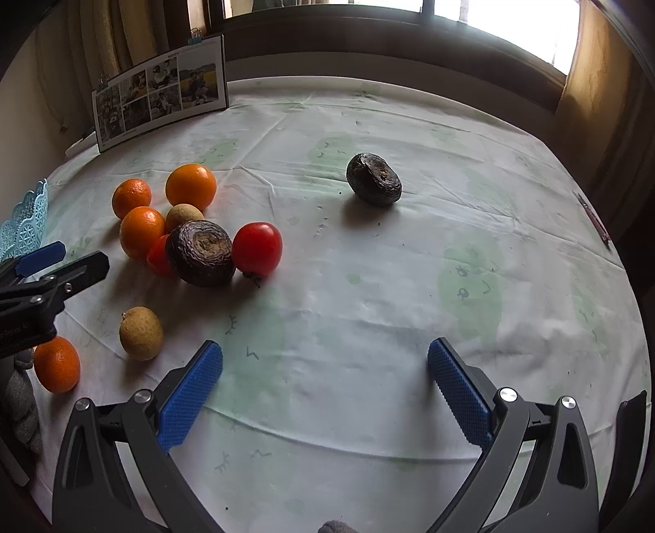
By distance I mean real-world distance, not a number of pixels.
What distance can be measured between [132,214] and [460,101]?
761 mm

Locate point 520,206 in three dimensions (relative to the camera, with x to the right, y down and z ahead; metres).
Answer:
(0.188, -0.061, 0.182)

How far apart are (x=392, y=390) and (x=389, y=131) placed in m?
0.27

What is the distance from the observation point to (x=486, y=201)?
0.600 feet

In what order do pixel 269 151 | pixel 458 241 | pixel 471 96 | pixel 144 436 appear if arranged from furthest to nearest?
1. pixel 471 96
2. pixel 269 151
3. pixel 458 241
4. pixel 144 436

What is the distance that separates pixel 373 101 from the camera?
32.1 centimetres

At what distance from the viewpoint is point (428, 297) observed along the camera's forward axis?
129 millimetres

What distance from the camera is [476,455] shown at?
7.8cm

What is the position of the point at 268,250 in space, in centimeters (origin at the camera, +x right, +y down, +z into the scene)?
(-2.8, -1.0, 12.4)

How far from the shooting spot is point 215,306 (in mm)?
128

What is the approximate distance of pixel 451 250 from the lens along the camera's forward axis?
0.15m

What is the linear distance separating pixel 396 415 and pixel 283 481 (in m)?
0.06

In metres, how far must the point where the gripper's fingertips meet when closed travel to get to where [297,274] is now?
0.04

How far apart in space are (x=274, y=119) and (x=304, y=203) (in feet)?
0.61

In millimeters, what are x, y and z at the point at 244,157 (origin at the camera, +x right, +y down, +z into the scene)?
(-79, -111, 221)

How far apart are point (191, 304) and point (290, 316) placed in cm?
5.9

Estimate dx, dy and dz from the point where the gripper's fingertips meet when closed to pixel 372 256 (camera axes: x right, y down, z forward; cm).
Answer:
(2.7, -4.5, 1.7)

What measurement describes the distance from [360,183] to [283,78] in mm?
368

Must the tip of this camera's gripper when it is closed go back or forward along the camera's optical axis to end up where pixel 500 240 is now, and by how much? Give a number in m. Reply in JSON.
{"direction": "forward", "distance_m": 0.026}

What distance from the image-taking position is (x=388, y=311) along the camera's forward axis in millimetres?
125

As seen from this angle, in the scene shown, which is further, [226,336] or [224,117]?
[224,117]

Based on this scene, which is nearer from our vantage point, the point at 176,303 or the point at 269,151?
the point at 176,303

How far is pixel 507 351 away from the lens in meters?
0.11

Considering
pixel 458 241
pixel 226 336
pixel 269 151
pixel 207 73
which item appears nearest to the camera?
pixel 226 336

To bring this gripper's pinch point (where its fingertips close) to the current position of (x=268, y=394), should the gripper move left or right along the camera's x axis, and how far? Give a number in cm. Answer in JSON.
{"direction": "left", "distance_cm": 2.6}

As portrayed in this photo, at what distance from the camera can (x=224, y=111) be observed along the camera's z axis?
32.1 centimetres

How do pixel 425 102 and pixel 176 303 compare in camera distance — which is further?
pixel 425 102
